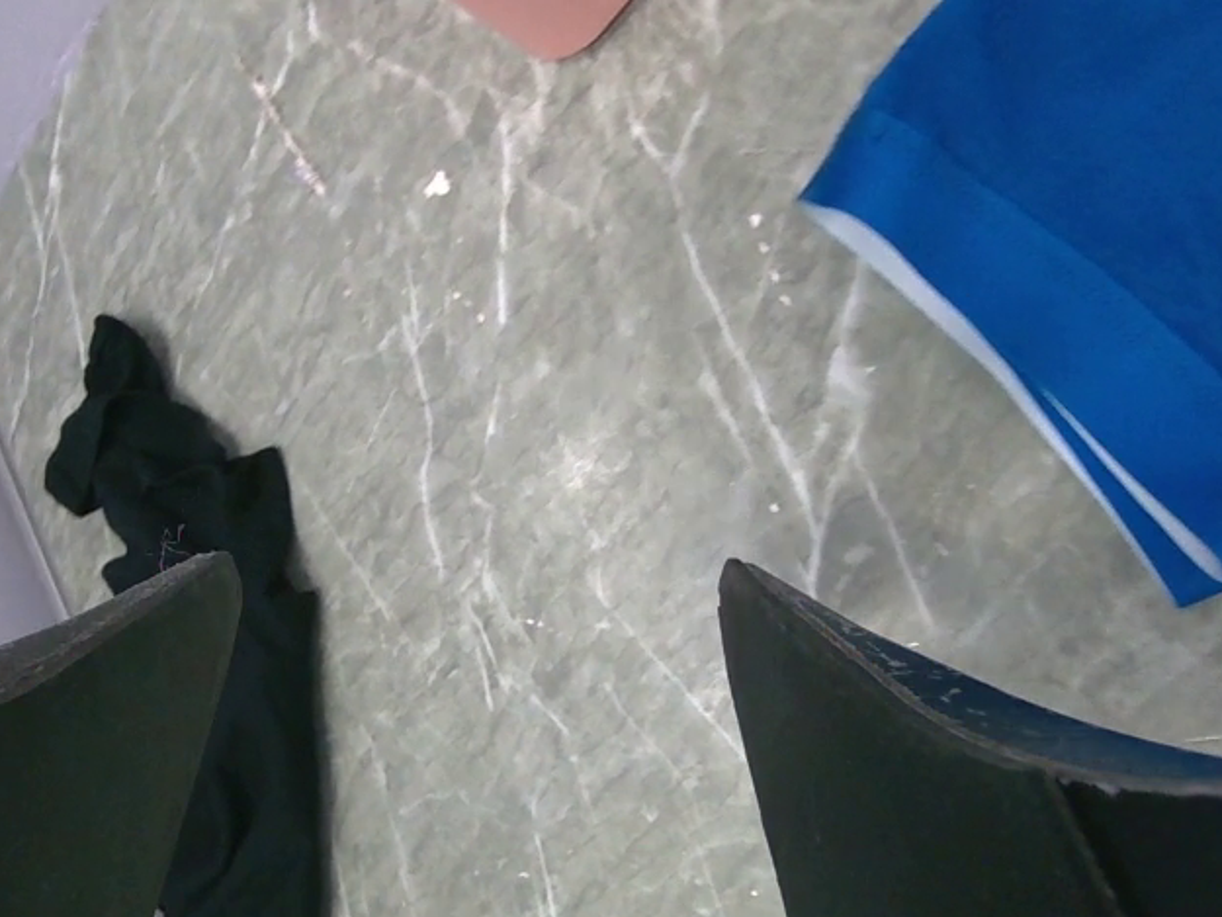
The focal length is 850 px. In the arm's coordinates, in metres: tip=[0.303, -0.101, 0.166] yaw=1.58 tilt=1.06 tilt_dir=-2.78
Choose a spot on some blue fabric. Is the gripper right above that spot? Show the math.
Blue fabric: at (1084, 157)
Where the gripper would land: (737, 560)
Offset right in the picture ~ 0.100 m
Offset up in the picture ~ 0.107 m
Picture right, in the arm's axes = (cos(yaw), sin(yaw)) = (cos(1.58), sin(1.58)) = (-0.009, 1.000)
Picture up, in the arm's axes = (-sin(yaw), cos(yaw)) = (-1.000, -0.009)
Move = offset right * picture right + offset up * picture up = 0.100 * (-0.009, 1.000) + 0.107 * (-1.000, -0.009) = (-0.108, 0.099) m
Target = tip + move = (0.303, -0.101) + (-0.108, 0.099) = (0.195, -0.002) m
Distance to move = sqrt((-0.108)**2 + 0.099**2) = 0.147 m
Lined up (within 0.02 m)? 0.147 >= 0.02, so no
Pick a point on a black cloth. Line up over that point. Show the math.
Black cloth: at (141, 464)
Where the gripper would land: (737, 560)
Offset right in the picture ~ -0.288 m
Offset up in the picture ~ 0.041 m
Picture right, in the arm's axes = (cos(yaw), sin(yaw)) = (cos(1.58), sin(1.58)) = (-0.009, 1.000)
Picture up, in the arm's axes = (-sin(yaw), cos(yaw)) = (-1.000, -0.009)
Move = offset right * picture right + offset up * picture up = -0.288 * (-0.009, 1.000) + 0.041 * (-1.000, -0.009) = (-0.038, -0.288) m
Target = tip + move = (0.303, -0.101) + (-0.038, -0.288) = (0.265, -0.389) m
Distance to move = sqrt((-0.038)**2 + (-0.288)**2) = 0.290 m
Already lined up (within 0.02 m)? 0.290 >= 0.02, so no
